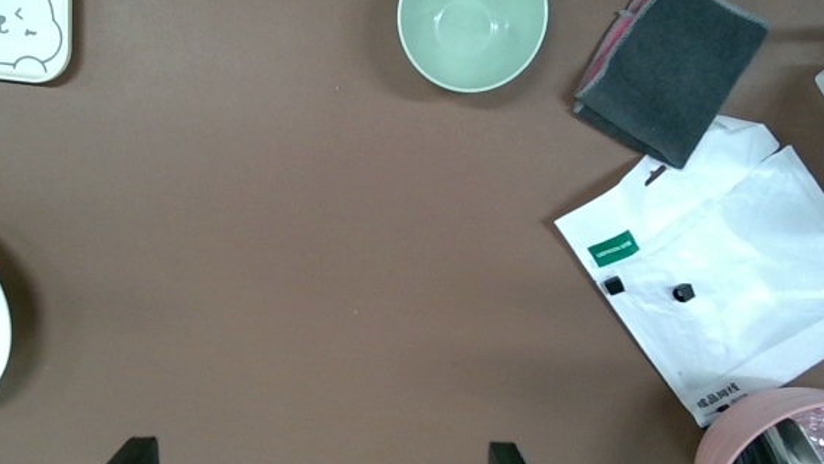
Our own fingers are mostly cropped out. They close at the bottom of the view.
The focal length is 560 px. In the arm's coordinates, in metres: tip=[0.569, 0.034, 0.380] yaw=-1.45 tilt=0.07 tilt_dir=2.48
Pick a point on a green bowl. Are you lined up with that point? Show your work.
Green bowl: pixel (471, 10)
Going straight down, the gripper lands at: (370, 245)
Gap right in the image ≈ 0.092 m
Gap up in the image ≈ 0.210 m
Image right, in the arm's axes = (cos(yaw), sin(yaw)) = (cos(-1.45), sin(-1.45)) = (0.121, -0.993)
Image up, in the arm's axes = (-sin(yaw), cos(yaw)) = (0.993, 0.121)
Move = gap right · image right + gap up · image up = 0.092 · (0.121, -0.993) + 0.210 · (0.993, 0.121) = (0.220, -0.066) m
Target = tip + move = (0.569, 0.034) + (0.220, -0.066) = (0.789, -0.032) m
Distance to move = √(0.220² + (-0.066)²) = 0.230 m
Lined up (within 0.02 m)? 0.230 ≥ 0.02, so no
